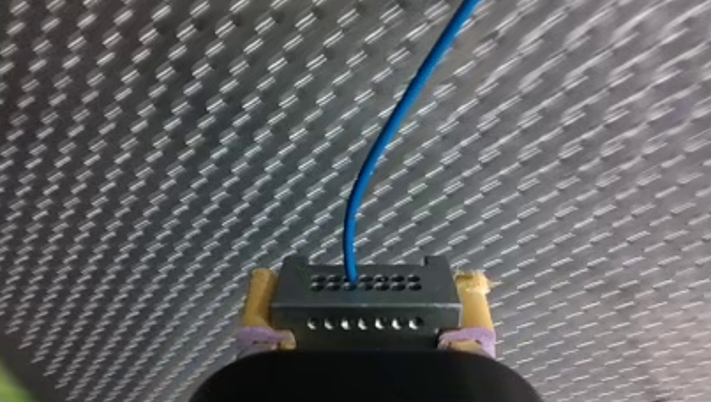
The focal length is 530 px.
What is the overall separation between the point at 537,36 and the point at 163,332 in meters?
0.339

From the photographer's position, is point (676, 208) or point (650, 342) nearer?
point (676, 208)

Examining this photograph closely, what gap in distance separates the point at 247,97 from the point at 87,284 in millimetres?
213

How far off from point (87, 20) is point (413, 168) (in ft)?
0.587

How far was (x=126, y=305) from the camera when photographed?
399mm

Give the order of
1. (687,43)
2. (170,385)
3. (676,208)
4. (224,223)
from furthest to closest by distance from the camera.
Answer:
(170,385)
(224,223)
(676,208)
(687,43)

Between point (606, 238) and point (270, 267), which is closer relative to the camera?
point (606, 238)

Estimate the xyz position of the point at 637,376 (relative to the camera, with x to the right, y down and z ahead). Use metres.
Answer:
(0.200, 0.125, 0.374)

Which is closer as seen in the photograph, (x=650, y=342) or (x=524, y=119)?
(x=524, y=119)

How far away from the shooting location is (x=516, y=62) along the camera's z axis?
0.813 feet

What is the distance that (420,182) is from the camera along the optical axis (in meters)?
0.296

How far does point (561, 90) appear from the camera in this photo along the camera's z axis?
0.254m

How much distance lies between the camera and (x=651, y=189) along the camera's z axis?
0.918 feet

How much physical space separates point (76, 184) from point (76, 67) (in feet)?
0.267

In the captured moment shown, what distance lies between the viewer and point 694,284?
0.316 meters

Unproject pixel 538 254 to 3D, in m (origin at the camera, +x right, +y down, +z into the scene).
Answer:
(0.110, 0.032, 0.317)

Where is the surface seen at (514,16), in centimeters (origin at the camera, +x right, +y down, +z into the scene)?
(7.0, -8.1, 23.6)

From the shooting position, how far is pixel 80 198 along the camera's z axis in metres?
0.337

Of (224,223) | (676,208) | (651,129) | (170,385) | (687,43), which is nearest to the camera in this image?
(687,43)

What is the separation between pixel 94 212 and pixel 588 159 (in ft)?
0.972

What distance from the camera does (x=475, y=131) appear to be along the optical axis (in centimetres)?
27.2

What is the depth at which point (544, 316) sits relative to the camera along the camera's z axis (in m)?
0.349

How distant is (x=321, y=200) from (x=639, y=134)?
17.0cm
